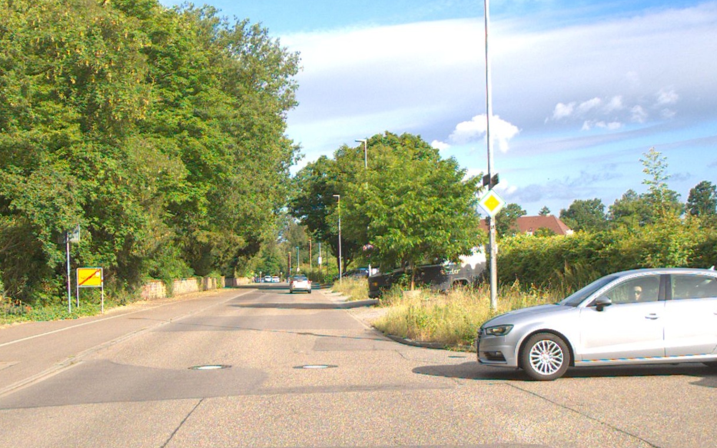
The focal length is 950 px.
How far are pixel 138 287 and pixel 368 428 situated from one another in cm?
4719

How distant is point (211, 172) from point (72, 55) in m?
18.4

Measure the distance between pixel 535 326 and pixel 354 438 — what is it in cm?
510

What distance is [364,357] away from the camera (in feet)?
57.9

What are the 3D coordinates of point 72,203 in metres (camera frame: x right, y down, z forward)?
(-10.64, -0.73, 34.74)

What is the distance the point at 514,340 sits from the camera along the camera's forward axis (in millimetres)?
12876

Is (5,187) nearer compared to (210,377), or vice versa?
(210,377)

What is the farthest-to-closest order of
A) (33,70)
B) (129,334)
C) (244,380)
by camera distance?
(33,70) > (129,334) > (244,380)

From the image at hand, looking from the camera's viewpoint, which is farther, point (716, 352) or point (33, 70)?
point (33, 70)

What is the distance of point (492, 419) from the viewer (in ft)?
30.0

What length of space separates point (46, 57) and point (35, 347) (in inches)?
827

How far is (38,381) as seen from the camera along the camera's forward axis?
14654 mm

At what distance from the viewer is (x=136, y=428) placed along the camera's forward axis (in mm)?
9129

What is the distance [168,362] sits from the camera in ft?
57.5

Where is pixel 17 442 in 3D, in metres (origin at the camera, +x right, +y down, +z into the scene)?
(-3.17, 1.94, 8.59)

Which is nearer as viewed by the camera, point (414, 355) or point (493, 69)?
point (414, 355)

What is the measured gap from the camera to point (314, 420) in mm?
9391

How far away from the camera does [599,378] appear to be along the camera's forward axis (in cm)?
1257

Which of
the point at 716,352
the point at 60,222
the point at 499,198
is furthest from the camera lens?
the point at 60,222

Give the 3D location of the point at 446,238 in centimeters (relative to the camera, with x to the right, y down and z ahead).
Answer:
(347, 55, 3804)

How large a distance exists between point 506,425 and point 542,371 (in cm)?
411

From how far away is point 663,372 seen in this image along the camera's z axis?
13149mm

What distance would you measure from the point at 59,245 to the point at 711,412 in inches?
1118
